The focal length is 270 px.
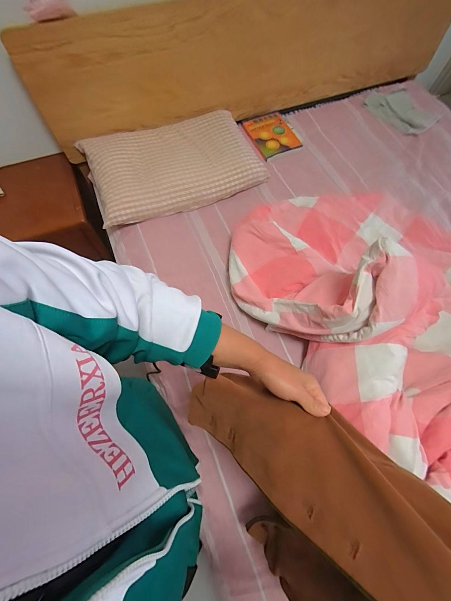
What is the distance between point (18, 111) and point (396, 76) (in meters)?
1.806

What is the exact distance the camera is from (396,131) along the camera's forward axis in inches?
51.08

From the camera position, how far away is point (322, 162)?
118.5cm

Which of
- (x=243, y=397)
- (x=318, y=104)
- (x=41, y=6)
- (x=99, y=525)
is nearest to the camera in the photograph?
(x=99, y=525)

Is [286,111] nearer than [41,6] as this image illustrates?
No

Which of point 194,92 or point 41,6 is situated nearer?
point 41,6

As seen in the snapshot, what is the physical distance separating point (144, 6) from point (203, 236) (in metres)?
0.728

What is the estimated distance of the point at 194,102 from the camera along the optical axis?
1.172 metres

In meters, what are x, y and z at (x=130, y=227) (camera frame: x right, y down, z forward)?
(-0.381, -0.293, 1.082)

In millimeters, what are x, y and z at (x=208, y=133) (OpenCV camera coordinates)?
(-74, -729, 1178)

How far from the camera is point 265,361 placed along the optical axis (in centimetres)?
38.3

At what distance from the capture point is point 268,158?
1.203 metres

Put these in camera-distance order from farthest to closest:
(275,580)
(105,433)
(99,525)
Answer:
(275,580) > (105,433) > (99,525)

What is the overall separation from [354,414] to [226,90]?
1.331 meters

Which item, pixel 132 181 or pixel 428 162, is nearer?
pixel 132 181

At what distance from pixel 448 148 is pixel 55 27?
162.7cm

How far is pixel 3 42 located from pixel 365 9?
1385 millimetres

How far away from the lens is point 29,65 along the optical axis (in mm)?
897

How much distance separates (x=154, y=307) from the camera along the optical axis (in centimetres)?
32.7

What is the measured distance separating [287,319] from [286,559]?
511 millimetres

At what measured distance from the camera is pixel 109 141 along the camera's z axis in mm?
1100

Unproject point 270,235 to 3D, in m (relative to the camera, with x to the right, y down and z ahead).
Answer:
(0.153, -0.219, 0.912)

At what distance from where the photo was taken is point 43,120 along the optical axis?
1.090 meters
